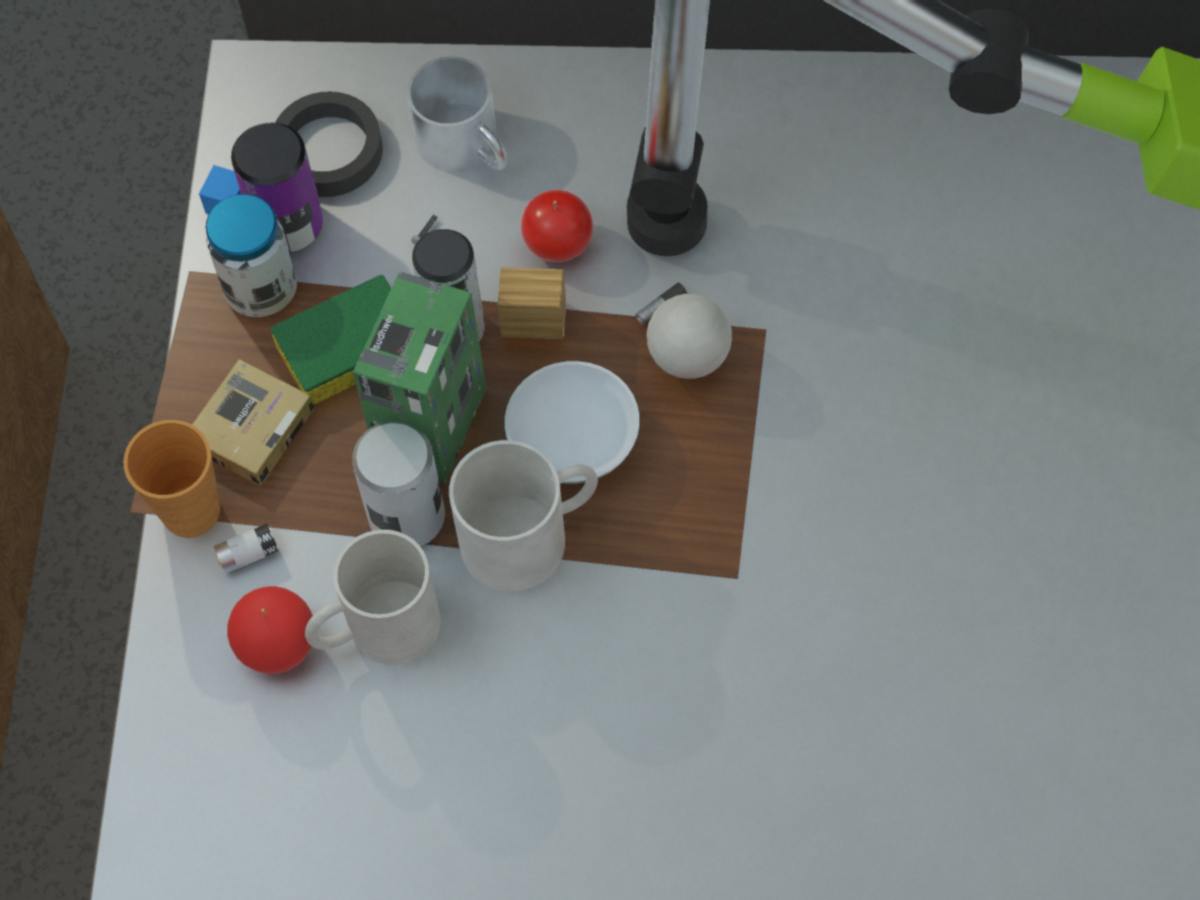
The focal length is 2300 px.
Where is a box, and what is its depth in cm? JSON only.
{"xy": [424, 365], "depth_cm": 186.2}
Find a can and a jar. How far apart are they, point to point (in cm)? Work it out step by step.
Can: at (280, 179), depth ~ 200.7 cm
Jar: at (250, 255), depth ~ 198.9 cm
Offset across the image ~ 7.2 cm
Depth offset = 200.7 - 198.9 = 1.8 cm
Straight-line distance = sqrt(offset across the image**2 + depth offset**2) = sqrt(7.2**2 + 1.8**2) = 7.4 cm
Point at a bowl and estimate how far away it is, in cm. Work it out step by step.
Pixel: (575, 416)
Opposite edges: (522, 382), (629, 451)
Apparent size = sqrt((629 - 522)**2 + (451 - 382)**2) = 127 px
Physical size ~ 11.2 cm
Distance from the camera = focal length * physical size / apparent size = 2300 * 11.2 / 127 = 202.8 cm
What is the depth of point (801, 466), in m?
2.004
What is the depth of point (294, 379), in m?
2.052
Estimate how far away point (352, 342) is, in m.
2.033
